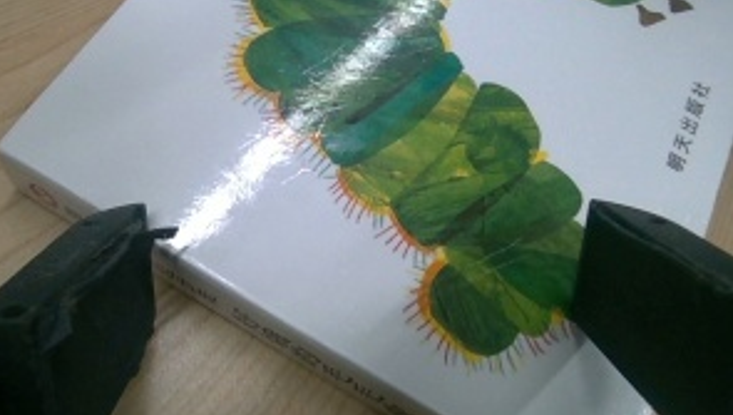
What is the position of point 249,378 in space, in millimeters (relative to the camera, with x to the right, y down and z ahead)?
(-23, 34, 104)

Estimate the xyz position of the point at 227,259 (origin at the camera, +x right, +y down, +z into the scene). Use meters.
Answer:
(-0.023, 0.009, 0.087)

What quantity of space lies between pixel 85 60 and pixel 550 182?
0.090m

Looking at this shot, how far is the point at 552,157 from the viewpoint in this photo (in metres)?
0.110

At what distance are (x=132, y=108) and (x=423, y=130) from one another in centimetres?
5.4

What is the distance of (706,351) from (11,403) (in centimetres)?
8.3

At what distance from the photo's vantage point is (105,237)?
75 mm

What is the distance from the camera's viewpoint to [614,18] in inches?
5.26

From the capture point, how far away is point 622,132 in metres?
0.119

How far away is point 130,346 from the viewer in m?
0.079

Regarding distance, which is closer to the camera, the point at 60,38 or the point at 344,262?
the point at 344,262

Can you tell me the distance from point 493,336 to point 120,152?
70 millimetres

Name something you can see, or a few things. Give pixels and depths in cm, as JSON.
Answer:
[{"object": "book", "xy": [378, 127], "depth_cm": 10.2}]

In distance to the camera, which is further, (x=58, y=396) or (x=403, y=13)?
(x=403, y=13)

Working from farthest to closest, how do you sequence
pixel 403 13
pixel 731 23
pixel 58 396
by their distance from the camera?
pixel 731 23 > pixel 403 13 > pixel 58 396

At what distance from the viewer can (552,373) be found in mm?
92

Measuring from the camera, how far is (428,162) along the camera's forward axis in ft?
0.334

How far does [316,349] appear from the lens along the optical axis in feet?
0.292
